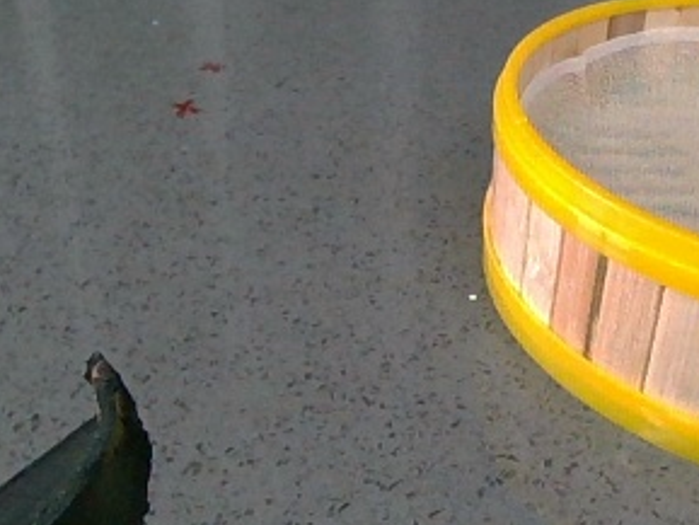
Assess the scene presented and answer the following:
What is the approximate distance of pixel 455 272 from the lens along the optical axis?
0.339 m

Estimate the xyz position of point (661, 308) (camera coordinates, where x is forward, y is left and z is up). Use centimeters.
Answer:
(24.5, -8.1, -1.2)

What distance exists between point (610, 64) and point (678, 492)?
0.191m

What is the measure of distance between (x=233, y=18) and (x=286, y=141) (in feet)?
0.533

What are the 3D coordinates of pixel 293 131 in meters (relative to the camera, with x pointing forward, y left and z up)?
(0.432, 0.024, 0.058)

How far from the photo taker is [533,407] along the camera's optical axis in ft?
0.918

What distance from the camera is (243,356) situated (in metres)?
0.303

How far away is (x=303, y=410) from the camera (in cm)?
28.2

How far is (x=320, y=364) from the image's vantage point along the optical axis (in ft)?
0.980

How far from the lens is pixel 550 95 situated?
0.351 m

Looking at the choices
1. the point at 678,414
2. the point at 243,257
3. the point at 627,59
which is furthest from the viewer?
the point at 627,59

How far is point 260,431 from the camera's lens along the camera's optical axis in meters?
0.275

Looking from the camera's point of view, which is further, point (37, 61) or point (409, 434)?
point (37, 61)

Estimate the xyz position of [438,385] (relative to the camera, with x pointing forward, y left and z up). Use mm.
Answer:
(289, -27, -37)

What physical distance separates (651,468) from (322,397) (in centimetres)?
9.5

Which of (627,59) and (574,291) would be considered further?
(627,59)

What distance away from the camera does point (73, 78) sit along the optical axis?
1.594 feet

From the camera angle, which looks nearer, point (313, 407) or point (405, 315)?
point (313, 407)

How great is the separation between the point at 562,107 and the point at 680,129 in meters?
0.050

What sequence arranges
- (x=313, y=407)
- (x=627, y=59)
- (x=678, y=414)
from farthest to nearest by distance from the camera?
(x=627, y=59) > (x=313, y=407) > (x=678, y=414)

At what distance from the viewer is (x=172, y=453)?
269mm

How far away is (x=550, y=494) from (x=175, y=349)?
124 millimetres

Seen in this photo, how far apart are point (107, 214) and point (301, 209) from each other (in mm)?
73
